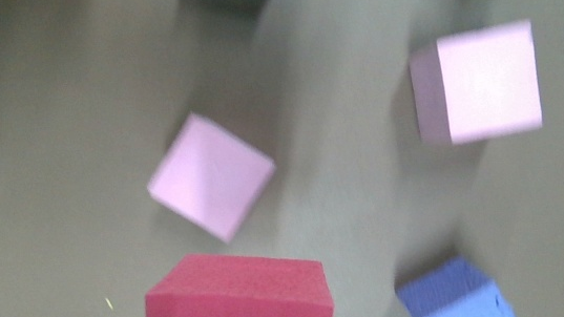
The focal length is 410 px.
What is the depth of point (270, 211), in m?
0.329
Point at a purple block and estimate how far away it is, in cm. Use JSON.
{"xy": [475, 77], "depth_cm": 25.8}
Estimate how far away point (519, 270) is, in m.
0.330
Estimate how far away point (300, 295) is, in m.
0.128
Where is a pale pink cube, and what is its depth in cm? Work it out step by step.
Location: (211, 176)
Edge pixels: (168, 151), (253, 202)
Span in pixels = sqrt((253 - 168)**2 + (202 - 151)**2) = 99 px
Physical span ~ 6.5 cm
Depth = focal length * physical span / span in pixels = 410 * 6.5 / 99 = 26.9 cm
